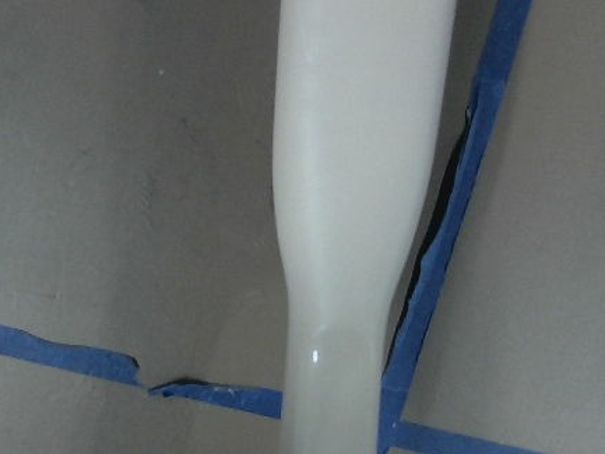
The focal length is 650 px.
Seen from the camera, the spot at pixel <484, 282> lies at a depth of 0.211 m.
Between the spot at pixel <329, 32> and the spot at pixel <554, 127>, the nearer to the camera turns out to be the spot at pixel <329, 32>.
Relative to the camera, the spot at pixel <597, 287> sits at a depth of 0.213 m.
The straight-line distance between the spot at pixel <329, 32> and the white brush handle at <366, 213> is 0.041 m.
